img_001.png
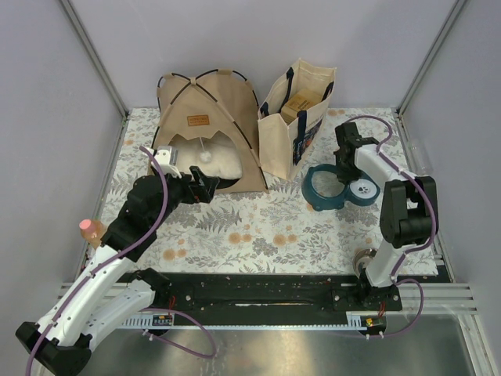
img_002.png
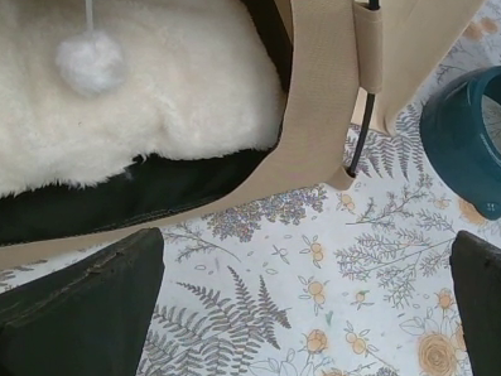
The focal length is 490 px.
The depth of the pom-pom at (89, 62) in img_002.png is 30 centimetres.
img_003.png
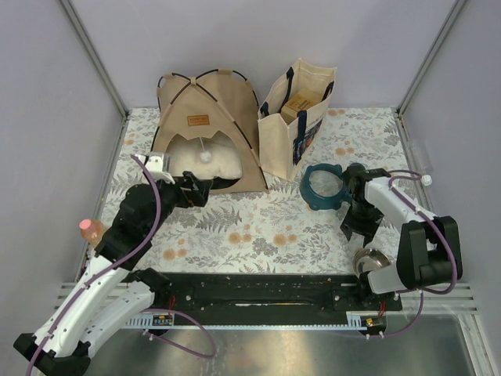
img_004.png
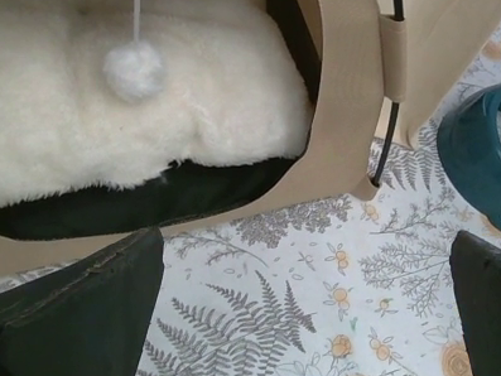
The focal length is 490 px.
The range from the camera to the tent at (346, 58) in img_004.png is 33 centimetres.
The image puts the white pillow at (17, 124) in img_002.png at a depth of 32 centimetres.
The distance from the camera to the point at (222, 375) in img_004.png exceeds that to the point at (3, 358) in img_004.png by 30 centimetres.
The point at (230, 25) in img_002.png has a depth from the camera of 37 centimetres.
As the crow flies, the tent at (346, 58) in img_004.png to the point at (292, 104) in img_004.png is 8 centimetres.
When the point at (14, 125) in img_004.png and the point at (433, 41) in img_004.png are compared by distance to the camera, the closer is the point at (14, 125) in img_004.png.
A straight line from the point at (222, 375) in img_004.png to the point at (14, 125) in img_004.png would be 23 centimetres long.
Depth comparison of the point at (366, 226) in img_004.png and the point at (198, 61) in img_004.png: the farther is the point at (366, 226) in img_004.png.
